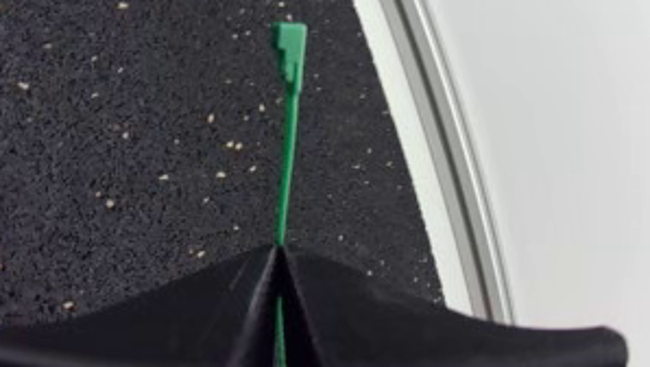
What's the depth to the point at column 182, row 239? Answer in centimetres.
I'd say 24.7cm.
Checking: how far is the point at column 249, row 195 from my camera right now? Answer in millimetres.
The point at column 249, row 195 sits about 289mm away.
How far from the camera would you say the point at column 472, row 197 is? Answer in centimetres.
I'd estimate 51.2cm.
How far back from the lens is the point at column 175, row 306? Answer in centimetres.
Maybe 6.1cm.
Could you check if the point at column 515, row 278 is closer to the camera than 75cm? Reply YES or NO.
YES
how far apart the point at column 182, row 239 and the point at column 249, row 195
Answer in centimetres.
I'd say 5.6cm.
